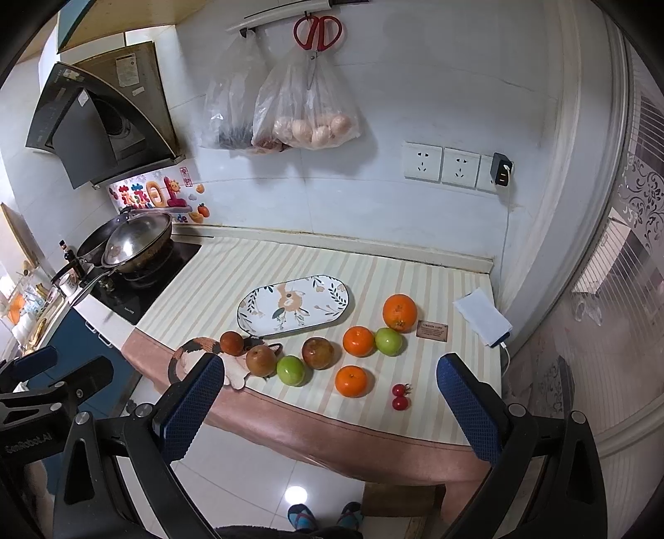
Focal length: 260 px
(1) Roughly where is the brown label card relative to the camera, in cm? Use x right, y down, z forward for the axes and give x, y, z.
Solution: (22.3, 11.1, 55.5)
